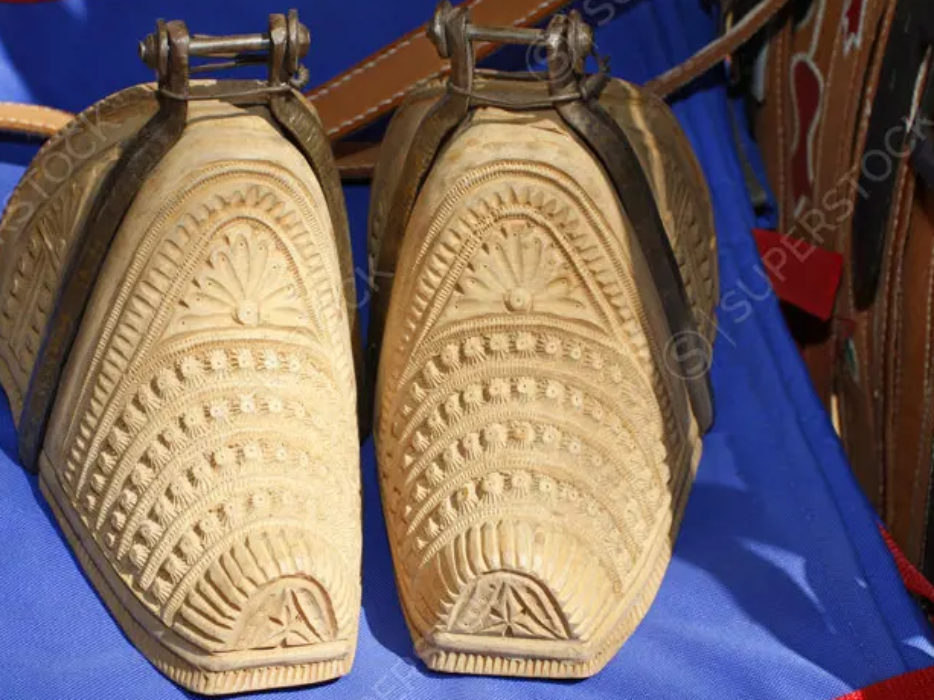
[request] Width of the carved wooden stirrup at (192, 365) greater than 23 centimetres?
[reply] no
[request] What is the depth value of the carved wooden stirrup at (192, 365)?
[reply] ~80 centimetres
